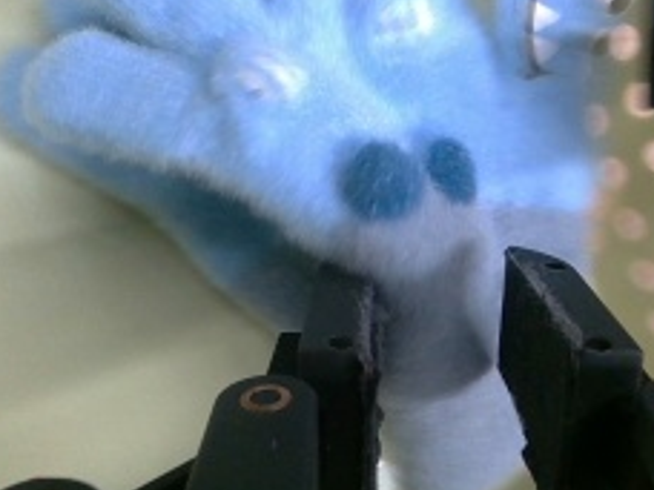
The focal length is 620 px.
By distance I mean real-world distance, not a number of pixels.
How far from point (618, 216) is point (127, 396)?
5.07 inches

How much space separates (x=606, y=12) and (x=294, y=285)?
98mm

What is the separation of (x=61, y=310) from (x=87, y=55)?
0.060 m

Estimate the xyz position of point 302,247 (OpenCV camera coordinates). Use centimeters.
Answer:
(-0.3, 0.0, 9.6)

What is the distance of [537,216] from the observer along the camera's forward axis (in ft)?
0.383

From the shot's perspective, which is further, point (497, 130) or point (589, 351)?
point (497, 130)

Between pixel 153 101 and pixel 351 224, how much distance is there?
0.030 m

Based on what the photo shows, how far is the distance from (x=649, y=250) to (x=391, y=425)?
9.9 centimetres

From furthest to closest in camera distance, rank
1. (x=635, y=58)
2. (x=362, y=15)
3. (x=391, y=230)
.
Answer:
(x=635, y=58) → (x=362, y=15) → (x=391, y=230)

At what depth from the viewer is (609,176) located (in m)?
0.159

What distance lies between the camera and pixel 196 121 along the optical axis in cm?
8.3

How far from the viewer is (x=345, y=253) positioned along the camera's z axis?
0.090 m

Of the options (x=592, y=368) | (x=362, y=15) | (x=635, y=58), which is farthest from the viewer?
(x=635, y=58)

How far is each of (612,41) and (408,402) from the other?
101mm

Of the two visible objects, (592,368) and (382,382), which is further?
(382,382)

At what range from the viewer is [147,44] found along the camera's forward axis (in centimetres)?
8.8

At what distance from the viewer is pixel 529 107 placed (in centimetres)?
13.3

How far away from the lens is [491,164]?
11.1 centimetres

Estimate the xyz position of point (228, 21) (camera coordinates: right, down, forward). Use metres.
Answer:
(-0.013, -0.030, 0.086)

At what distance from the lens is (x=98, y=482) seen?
0.407 ft

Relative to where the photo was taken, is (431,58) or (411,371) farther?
(431,58)

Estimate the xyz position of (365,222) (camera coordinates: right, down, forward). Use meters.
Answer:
(0.006, -0.003, 0.087)

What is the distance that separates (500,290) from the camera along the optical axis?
10.4 cm
